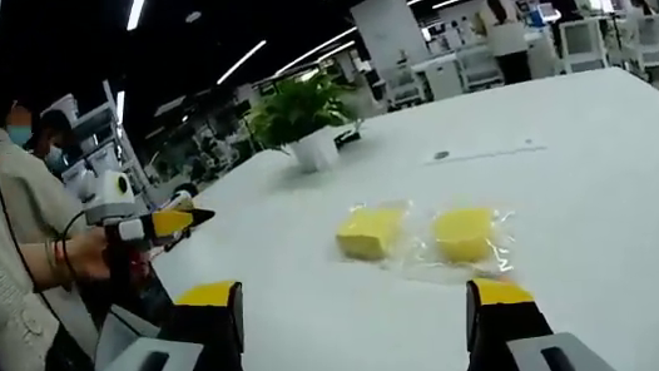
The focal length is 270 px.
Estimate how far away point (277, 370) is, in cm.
24.4
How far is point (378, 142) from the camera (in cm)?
91.5
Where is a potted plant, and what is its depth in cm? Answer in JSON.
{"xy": [292, 117], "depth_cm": 76.7}
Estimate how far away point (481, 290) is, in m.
0.088
